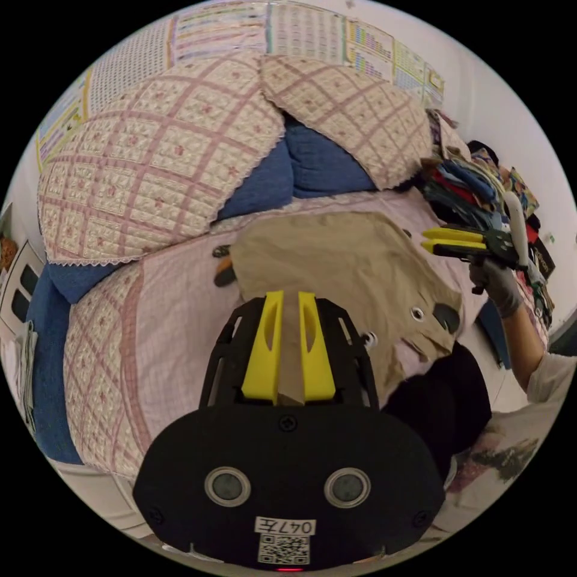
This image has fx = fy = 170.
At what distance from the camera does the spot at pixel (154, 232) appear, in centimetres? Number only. 52.3
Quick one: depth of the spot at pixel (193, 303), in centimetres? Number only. 48.2
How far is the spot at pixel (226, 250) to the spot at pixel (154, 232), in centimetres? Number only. 33.4
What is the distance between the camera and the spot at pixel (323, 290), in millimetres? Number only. 493
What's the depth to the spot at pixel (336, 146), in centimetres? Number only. 64.8
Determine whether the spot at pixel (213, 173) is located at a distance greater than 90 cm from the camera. Nope
